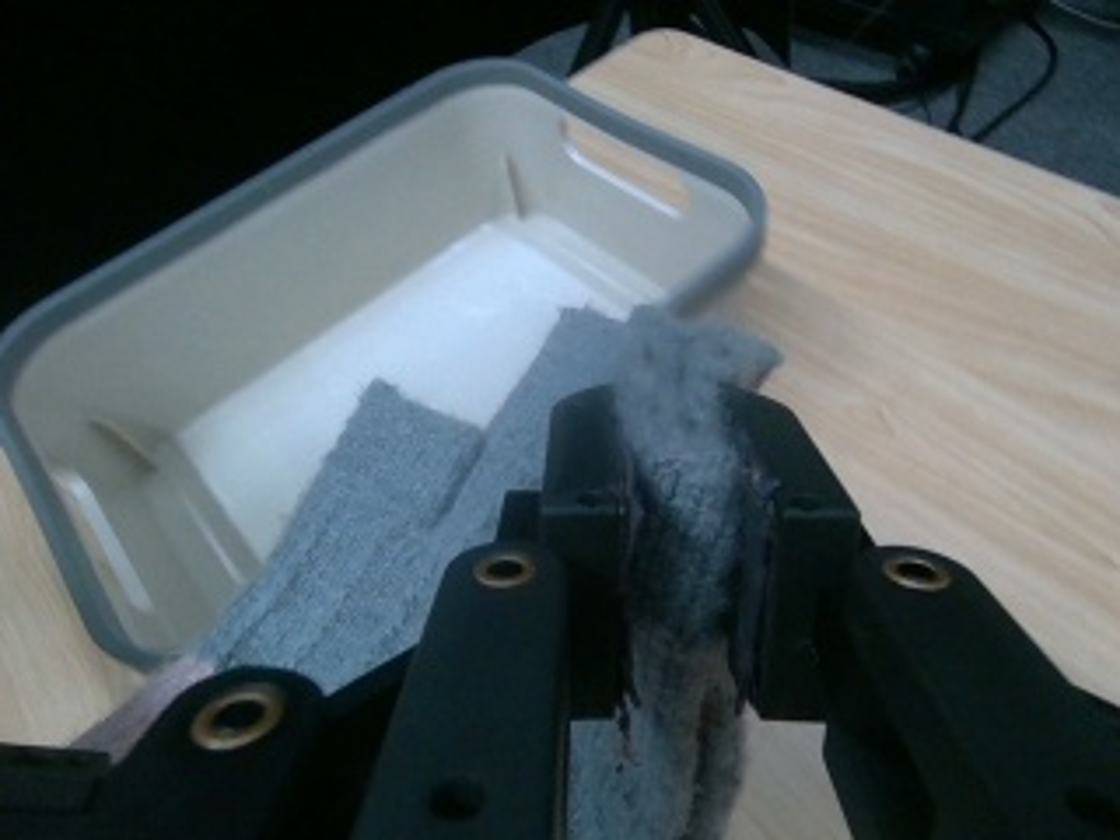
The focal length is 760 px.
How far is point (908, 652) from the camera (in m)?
0.060
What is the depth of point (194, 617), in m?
0.271
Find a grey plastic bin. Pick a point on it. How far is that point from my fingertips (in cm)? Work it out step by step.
Where the fingertips would meet: at (649, 477), depth ≈ 11.2 cm
Grey plastic bin: at (386, 264), depth ≈ 39.3 cm
Ahead = object depth - fingertip depth = 39.3 - 11.2 = 28.1 cm
Right of the fingertips ≈ -11.3 cm
Down from the fingertips ≈ -9.0 cm
Total distance = √(ahead² + right² + down²) = √(28.1² + (-11.3)² + (-9.0)²) = 31.6 cm
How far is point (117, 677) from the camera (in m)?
0.298
